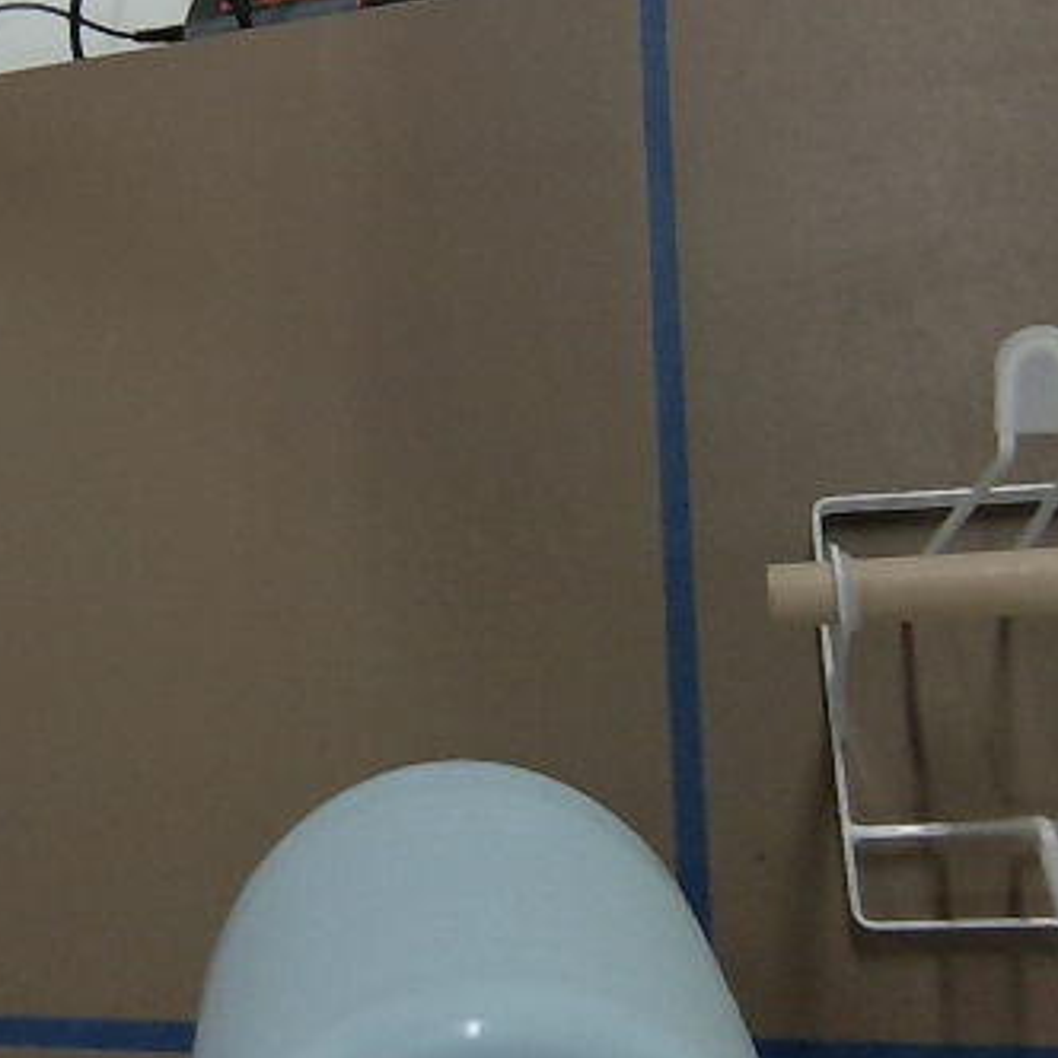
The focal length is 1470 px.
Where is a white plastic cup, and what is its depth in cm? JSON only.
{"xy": [460, 957], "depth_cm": 14.8}
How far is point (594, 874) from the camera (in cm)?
16.7
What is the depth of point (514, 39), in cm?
55.3
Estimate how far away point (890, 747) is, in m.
0.443
